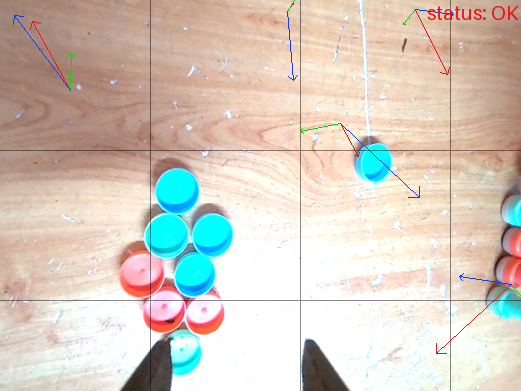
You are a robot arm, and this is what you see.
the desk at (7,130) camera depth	13.5cm
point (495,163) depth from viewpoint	26.8cm
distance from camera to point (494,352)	29.7cm
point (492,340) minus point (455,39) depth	5.7cm
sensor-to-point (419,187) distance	24.0cm
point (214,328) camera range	18.1cm
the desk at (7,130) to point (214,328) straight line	16.4cm
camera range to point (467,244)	26.6cm
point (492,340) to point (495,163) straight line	16.4cm
